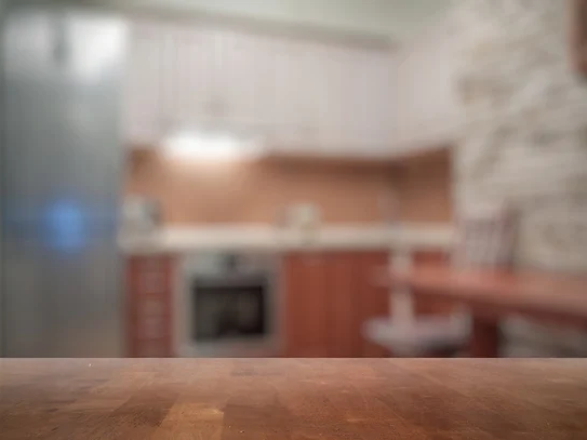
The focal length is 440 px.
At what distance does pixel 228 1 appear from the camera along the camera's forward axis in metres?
3.11

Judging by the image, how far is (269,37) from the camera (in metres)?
3.24

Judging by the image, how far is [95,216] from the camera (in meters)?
2.25

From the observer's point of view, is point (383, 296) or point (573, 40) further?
point (383, 296)

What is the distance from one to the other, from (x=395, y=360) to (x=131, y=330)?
2607 mm

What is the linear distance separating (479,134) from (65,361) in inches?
81.5

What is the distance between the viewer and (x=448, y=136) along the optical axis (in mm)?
2900

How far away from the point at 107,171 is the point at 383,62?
91.5 inches

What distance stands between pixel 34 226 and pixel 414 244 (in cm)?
248

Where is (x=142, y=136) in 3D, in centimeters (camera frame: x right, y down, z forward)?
(-100, -55, 291)

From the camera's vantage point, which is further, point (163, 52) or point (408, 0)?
point (408, 0)

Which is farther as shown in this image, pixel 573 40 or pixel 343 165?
pixel 343 165

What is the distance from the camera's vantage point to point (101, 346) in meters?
2.26

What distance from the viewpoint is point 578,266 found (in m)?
1.52

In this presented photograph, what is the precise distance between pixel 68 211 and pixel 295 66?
193cm

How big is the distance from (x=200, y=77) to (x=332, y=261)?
157cm

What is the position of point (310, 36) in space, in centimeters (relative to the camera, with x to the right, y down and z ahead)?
(13, -139, 334)

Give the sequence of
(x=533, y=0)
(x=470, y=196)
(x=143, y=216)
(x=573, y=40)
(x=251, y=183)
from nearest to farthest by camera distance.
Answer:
(x=573, y=40), (x=533, y=0), (x=470, y=196), (x=143, y=216), (x=251, y=183)

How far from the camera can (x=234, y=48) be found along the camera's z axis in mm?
3130

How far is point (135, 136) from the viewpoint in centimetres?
289

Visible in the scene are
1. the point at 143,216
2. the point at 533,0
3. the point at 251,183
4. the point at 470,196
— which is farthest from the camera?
the point at 251,183

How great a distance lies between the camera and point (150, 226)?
2.90 meters

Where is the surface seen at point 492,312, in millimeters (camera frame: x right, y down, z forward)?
(540, 253, 1206)
